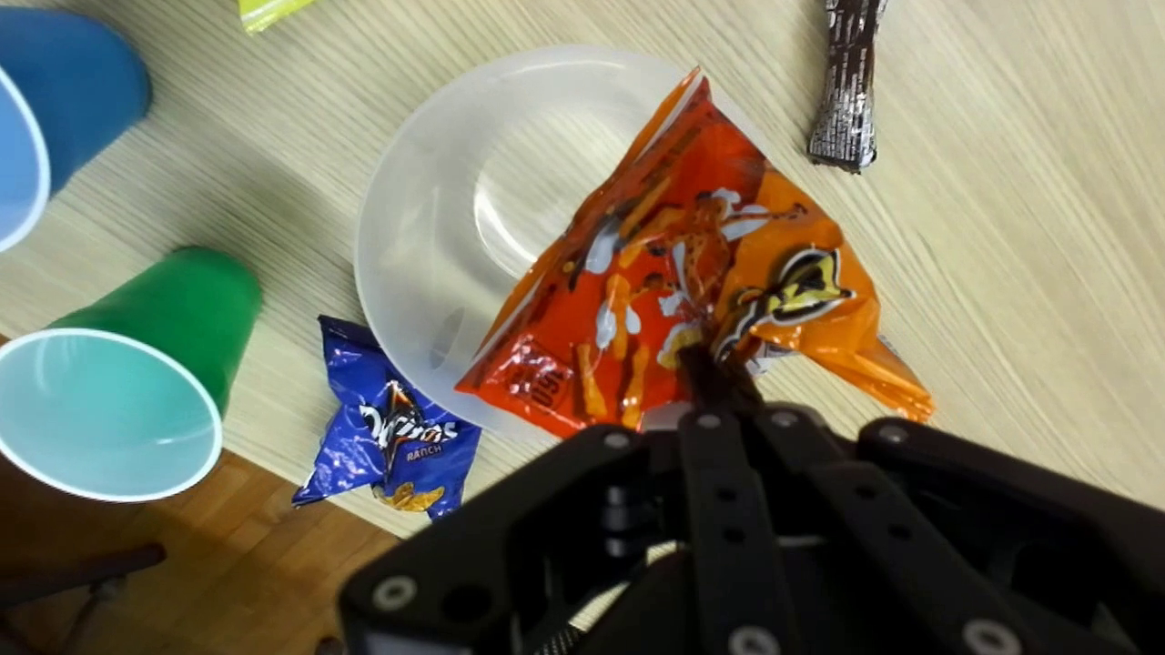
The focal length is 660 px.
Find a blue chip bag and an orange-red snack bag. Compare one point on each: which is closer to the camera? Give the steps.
Blue chip bag: at (398, 447), depth: about 40.1 cm
Orange-red snack bag: at (697, 257), depth: about 16.2 cm
Comparison: 16.2 < 40.1
Closer to the camera: orange-red snack bag
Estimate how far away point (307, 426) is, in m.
0.438
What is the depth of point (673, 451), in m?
0.125
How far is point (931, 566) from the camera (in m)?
0.080
